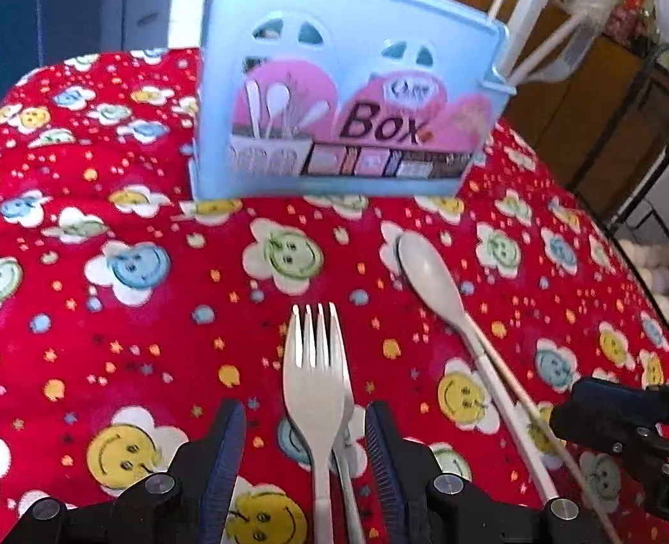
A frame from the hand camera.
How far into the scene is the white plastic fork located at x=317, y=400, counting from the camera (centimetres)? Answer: 15.1
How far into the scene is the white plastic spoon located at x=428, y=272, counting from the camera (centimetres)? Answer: 21.4
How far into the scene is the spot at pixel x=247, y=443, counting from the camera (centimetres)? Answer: 13.5
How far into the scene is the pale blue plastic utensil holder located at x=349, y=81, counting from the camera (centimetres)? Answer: 17.6
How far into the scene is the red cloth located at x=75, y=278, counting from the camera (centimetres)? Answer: 14.9
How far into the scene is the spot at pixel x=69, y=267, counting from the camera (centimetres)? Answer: 15.1
